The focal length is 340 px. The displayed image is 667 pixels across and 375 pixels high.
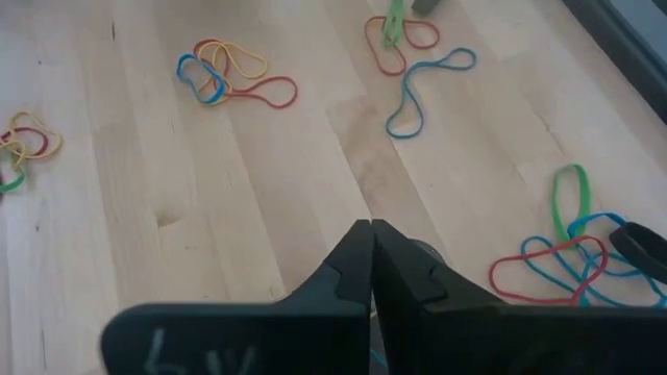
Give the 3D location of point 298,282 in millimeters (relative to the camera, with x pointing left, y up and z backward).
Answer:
(29, -83, -285)

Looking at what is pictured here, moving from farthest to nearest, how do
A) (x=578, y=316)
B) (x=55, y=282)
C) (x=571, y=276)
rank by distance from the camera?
(x=55, y=282)
(x=571, y=276)
(x=578, y=316)

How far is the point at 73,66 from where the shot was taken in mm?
379

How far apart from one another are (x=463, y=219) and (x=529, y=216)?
0.188 feet

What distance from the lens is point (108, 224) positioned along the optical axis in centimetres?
31.3

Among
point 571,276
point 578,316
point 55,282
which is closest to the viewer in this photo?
point 578,316

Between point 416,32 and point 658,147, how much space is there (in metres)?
0.250

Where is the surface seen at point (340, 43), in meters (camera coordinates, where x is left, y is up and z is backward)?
(-0.009, 0.153, -0.366)

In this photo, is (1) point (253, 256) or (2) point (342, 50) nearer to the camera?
(1) point (253, 256)

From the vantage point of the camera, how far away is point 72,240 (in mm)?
310

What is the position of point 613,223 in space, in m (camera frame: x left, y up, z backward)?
(-0.238, -0.034, -0.284)

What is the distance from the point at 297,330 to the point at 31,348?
37.1 centimetres

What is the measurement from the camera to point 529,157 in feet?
1.012

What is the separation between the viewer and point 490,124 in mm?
322

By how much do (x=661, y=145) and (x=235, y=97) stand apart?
0.406 m

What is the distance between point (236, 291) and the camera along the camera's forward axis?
28.6 centimetres

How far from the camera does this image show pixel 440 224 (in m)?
0.294

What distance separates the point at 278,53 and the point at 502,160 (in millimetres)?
253

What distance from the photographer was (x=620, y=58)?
32.9 centimetres

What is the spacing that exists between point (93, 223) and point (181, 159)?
0.099 meters

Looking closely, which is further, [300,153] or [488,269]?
[300,153]

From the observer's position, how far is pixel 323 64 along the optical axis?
1.174 feet
